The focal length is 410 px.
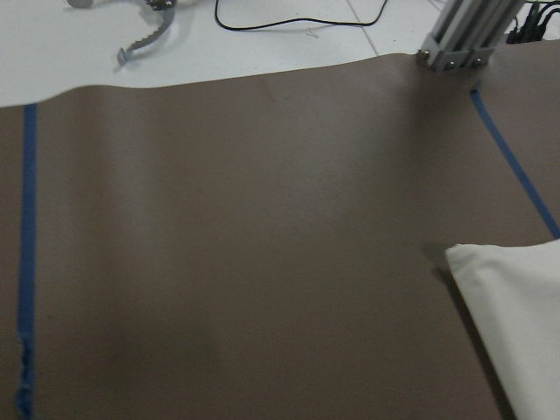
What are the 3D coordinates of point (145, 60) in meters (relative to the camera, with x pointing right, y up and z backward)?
(-0.151, 0.171, -0.457)

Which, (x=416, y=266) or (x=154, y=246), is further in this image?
(x=416, y=266)

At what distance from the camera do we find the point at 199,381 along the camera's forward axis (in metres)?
0.24

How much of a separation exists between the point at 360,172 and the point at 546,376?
20.4 centimetres

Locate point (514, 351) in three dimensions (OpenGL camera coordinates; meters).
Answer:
(0.172, -0.102, -0.298)

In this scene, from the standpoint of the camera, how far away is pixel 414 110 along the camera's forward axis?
15.30 inches

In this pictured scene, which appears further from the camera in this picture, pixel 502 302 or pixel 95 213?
pixel 502 302

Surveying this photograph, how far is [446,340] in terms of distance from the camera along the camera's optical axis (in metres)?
0.29

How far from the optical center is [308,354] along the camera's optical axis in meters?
0.26

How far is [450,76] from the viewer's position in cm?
42.4

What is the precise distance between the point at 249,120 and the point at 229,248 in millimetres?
117

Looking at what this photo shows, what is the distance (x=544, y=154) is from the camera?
40.3 centimetres

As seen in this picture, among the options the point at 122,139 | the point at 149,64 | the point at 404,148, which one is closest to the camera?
the point at 122,139

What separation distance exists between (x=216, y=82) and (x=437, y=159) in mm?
207

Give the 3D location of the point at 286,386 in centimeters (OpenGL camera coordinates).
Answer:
(0.4, -10.8, -25.2)

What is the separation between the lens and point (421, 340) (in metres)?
0.28

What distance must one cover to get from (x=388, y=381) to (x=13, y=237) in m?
0.26

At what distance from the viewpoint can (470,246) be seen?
0.33 metres

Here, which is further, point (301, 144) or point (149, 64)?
point (149, 64)

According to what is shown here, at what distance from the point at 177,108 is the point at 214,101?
0.106ft

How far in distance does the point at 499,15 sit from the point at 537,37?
0.15 m

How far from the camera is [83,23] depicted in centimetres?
47.7

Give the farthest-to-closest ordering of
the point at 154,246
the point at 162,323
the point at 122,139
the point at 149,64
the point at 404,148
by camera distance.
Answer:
the point at 149,64 > the point at 404,148 > the point at 122,139 > the point at 154,246 > the point at 162,323
